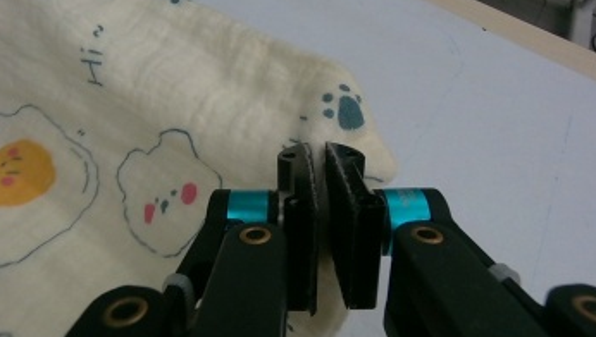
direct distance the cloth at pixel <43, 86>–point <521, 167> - 232 mm.
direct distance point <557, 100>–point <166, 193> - 242 mm.
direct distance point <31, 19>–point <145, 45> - 43 mm.
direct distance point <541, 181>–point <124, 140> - 205 mm.
